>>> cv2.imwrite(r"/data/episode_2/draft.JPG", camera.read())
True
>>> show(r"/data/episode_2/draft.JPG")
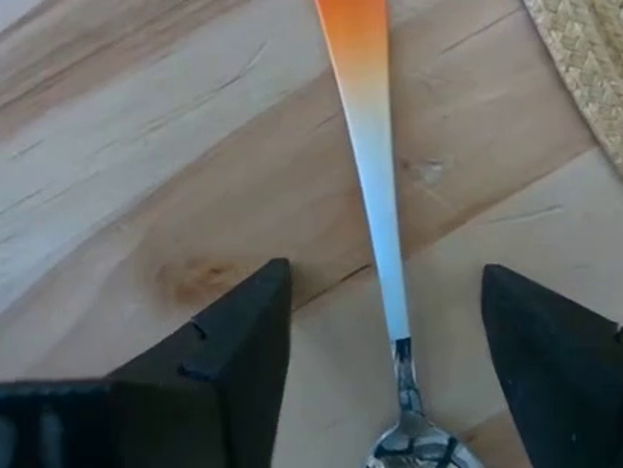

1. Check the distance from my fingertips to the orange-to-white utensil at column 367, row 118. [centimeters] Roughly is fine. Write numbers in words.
Four centimetres
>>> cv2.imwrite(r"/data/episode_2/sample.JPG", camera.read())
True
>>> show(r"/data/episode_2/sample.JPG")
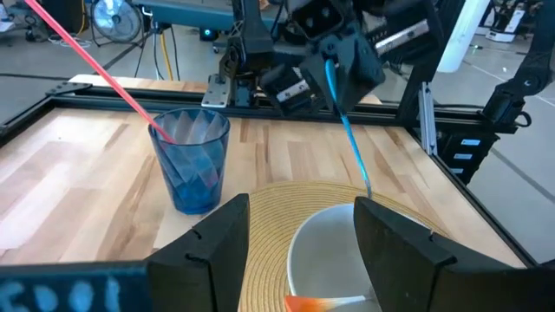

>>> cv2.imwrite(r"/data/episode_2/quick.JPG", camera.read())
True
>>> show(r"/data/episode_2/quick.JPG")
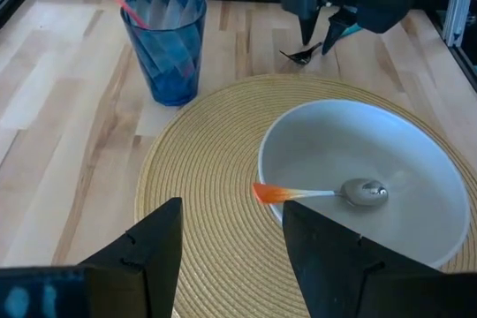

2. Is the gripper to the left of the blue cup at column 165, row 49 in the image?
No
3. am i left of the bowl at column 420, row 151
Yes
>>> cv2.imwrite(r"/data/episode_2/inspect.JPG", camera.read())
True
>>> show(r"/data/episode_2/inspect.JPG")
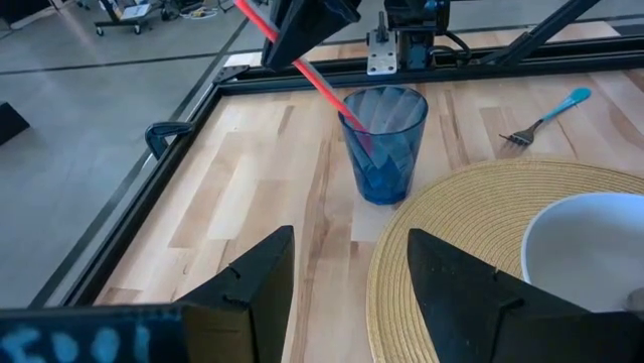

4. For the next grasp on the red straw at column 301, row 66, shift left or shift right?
Left
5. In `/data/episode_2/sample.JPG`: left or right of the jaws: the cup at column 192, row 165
Left
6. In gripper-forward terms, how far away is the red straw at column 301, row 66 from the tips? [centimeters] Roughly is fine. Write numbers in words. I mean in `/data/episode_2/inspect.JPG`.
Twenty-one centimetres
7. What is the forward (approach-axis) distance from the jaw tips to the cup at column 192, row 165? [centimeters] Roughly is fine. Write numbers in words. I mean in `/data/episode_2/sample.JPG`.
Nineteen centimetres
